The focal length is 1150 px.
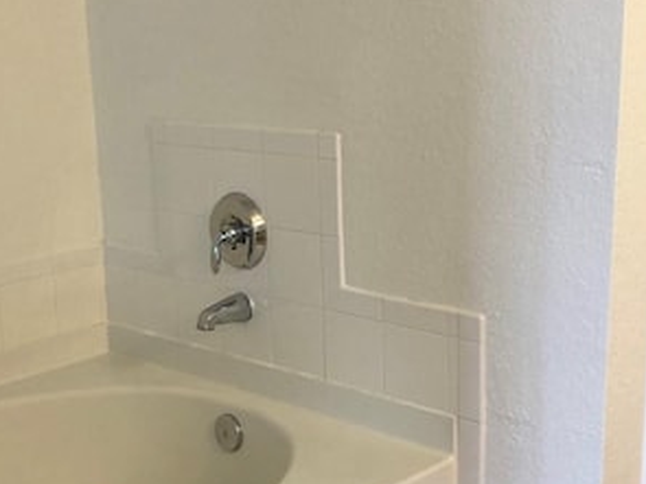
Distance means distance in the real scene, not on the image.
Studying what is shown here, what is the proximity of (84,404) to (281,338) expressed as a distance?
1.45ft

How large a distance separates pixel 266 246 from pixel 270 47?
37 centimetres

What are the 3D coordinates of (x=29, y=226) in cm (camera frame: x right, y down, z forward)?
(-61, -3, 236)

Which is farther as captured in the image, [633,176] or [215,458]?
[215,458]

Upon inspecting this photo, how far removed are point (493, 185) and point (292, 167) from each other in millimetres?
423

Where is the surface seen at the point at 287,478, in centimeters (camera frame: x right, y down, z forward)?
(-6, 39, 188)

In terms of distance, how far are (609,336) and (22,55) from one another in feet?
4.21

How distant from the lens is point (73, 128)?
2423 millimetres

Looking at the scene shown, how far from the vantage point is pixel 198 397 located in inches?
88.9

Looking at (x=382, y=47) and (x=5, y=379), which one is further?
(x=5, y=379)

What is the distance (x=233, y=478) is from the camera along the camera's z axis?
2.19m

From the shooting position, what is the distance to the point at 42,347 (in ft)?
7.91

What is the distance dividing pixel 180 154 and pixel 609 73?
938 mm

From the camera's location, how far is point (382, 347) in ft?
6.62

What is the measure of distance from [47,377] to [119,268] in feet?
0.94

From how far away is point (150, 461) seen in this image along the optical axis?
2309 mm

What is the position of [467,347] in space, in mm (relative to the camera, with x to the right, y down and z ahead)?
(237, 173, 1901)

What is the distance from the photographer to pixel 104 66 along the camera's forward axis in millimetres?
2409

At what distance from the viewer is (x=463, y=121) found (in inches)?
72.5

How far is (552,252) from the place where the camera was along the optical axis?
1.77 metres

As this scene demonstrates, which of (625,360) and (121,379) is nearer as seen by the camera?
(625,360)
